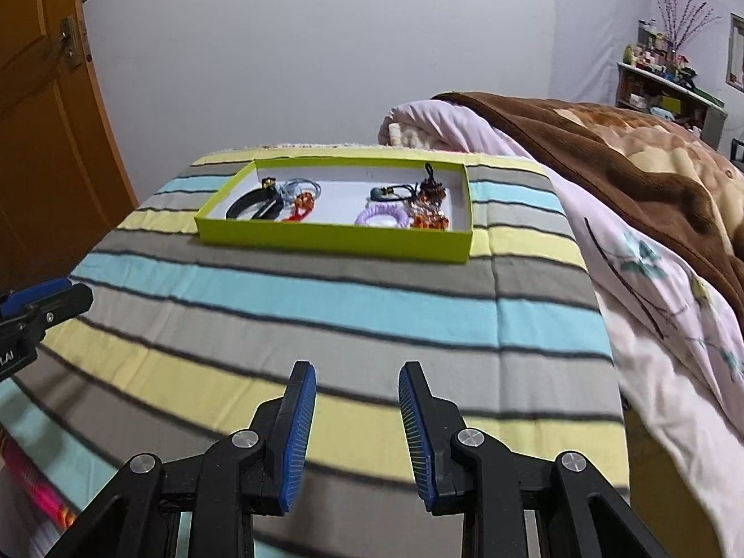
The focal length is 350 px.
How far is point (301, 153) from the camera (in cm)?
52.0
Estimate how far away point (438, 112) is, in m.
0.666
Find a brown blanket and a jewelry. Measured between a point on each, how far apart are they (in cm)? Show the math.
Brown blanket: pixel (568, 150), depth ≈ 55.4 cm
Jewelry: pixel (395, 211), depth ≈ 35.4 cm
Offset in the image plane ≈ 42.5 cm
Depth offset = 55.4 - 35.4 = 20.0 cm
Distance = √(offset in the image plane² + depth offset²) = √(42.5² + 20.0²) = 47.0 cm
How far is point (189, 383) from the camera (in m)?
0.226
